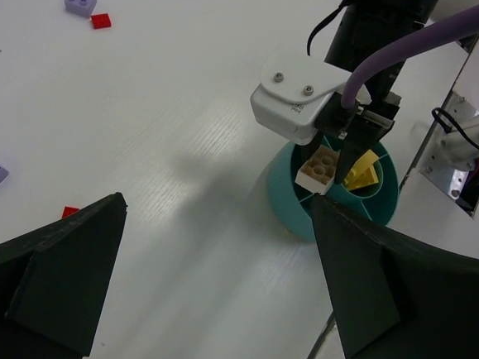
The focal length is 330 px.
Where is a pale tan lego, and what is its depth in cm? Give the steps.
Pixel: (315, 176)
Endpoints: (306, 161), (333, 178)
Apparent span = sqrt((333 - 306)**2 + (178 - 161)**2) = 32 px
Physical span ~ 3.2 cm
Distance = focal length * physical span / apparent span = 330 * 3.2 / 32 = 33.0 cm
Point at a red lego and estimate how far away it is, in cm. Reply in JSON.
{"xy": [100, 21], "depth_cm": 44.8}
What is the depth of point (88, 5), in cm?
43.5
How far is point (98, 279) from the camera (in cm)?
12.0
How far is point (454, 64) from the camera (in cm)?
63.8
